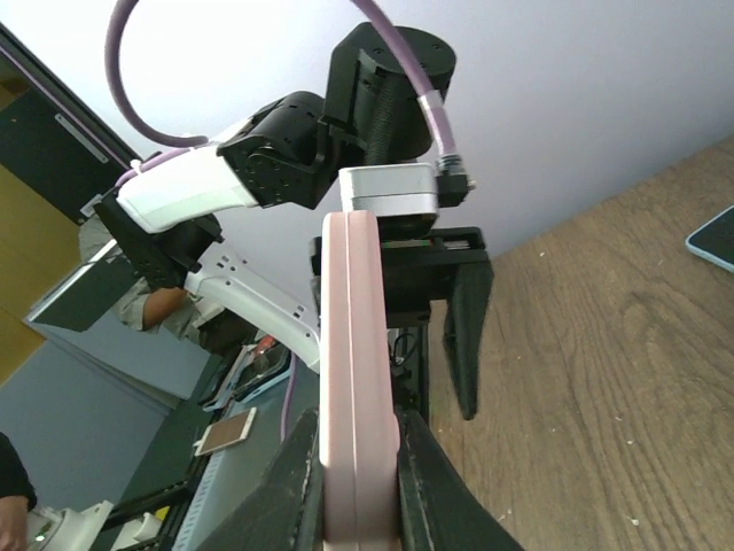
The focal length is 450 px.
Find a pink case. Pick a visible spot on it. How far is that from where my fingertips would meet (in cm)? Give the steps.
Where the fingertips would meet: at (372, 437), depth ≈ 9.5 cm
Pink case: at (358, 424), depth ≈ 7.4 cm
Ahead = object depth - fingertip depth = 7.4 - 9.5 = -2.1 cm
Right of the fingertips ≈ -0.3 cm
Down from the fingertips ≈ -1.0 cm
Total distance = sqrt(ahead^2 + right^2 + down^2) = sqrt((-2.1)^2 + (-0.3)^2 + (-1.0)^2) = 2.3 cm
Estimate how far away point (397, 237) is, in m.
0.242
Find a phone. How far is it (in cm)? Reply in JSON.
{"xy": [712, 241], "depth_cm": 47.8}
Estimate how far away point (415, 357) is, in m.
0.679
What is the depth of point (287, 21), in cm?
62.7
